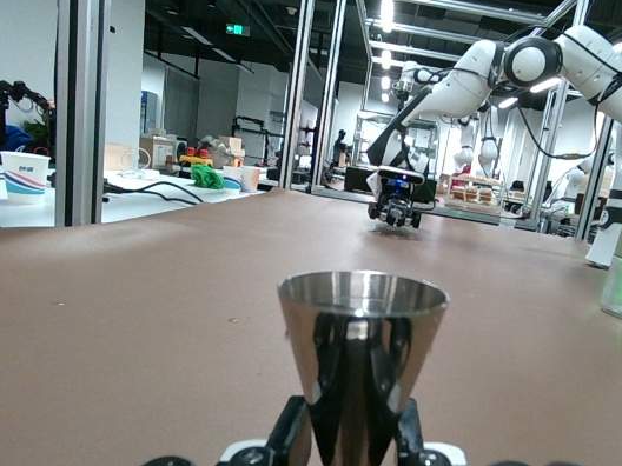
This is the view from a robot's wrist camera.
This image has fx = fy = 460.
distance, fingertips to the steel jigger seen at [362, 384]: 65 millimetres.
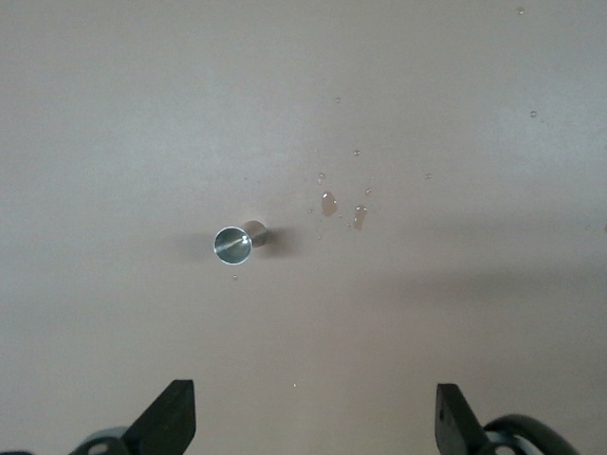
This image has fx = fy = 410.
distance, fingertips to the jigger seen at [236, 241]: 395 millimetres.
